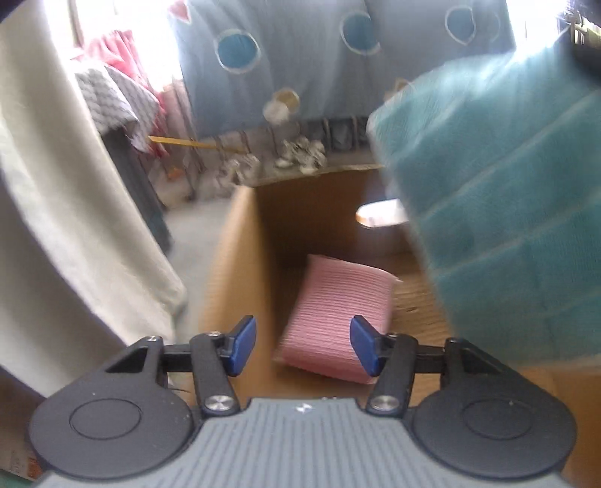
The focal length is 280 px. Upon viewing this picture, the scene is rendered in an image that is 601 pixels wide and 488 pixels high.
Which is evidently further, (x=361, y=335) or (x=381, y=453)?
(x=361, y=335)

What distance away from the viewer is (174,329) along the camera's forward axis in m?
0.768

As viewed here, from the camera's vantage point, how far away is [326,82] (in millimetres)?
1131

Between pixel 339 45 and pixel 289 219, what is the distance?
3.844ft

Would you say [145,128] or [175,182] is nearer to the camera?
[145,128]

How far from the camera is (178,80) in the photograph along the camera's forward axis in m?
1.158

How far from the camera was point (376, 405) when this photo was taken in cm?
5.8

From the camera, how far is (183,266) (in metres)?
0.987

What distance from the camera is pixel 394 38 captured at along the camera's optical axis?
95.2cm

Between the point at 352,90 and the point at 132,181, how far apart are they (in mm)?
1033

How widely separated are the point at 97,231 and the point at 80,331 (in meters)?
0.223

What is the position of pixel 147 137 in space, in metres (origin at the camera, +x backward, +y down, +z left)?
(-0.837, -0.424, 0.562)

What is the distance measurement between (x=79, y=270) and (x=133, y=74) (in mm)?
1304

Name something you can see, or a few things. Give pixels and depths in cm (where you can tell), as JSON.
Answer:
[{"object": "folded pink cloth", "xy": [337, 308]}, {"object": "blue circle-patterned quilt", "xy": [300, 64], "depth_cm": 107.4}]

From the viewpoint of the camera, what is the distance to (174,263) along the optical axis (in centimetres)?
101.1

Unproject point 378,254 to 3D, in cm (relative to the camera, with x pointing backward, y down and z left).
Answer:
(-31.6, 0.0, -8.6)

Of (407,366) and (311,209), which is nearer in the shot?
(407,366)

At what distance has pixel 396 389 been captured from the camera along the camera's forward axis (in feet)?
0.208
